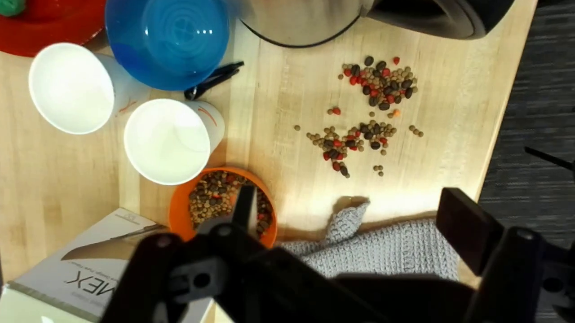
How long would a straight line from the point at 514,133 to the bowl located at 178,216 be in inches?
55.1

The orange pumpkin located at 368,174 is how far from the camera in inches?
not in frame

Depth comparison between the point at 217,294 and the point at 70,201: which is farther?
point at 70,201

